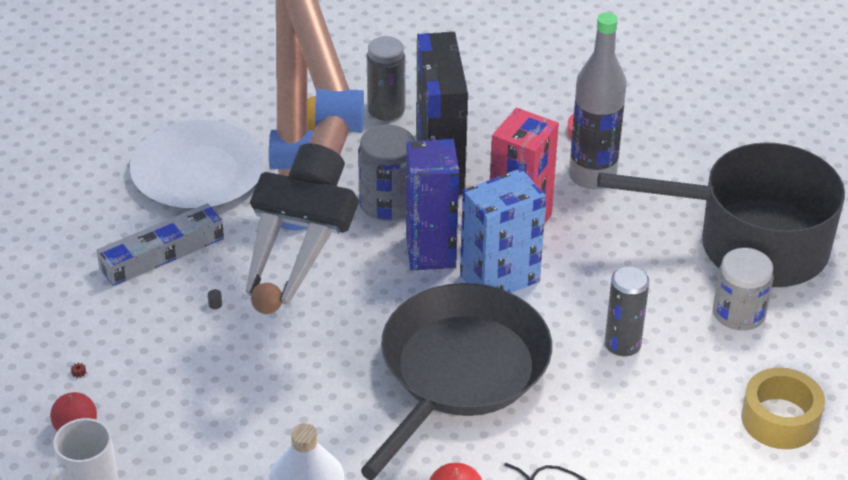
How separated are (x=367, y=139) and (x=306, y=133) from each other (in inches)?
3.87

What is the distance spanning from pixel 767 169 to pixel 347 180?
0.65 m

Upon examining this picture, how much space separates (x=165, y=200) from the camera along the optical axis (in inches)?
111.46

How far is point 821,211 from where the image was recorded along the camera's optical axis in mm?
2808

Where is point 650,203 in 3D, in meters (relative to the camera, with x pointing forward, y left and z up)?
(2.862, -0.351, 0.057)

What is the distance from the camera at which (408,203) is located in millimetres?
2701

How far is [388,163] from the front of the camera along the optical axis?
274.4 centimetres

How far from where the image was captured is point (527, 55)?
3.13m

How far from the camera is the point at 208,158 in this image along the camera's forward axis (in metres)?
2.92

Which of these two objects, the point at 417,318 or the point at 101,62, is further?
the point at 101,62

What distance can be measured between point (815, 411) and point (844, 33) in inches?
37.00

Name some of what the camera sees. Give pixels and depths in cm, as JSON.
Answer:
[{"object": "ball", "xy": [266, 298], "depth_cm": 244.1}, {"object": "cap", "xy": [214, 299], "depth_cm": 266.9}]

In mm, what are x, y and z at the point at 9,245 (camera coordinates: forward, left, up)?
(2779, 624, -8)

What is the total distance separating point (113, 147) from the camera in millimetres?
2948

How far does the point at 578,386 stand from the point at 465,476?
28.4cm

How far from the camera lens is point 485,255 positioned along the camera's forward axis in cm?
262.9

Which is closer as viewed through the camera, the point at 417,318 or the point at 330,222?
the point at 330,222
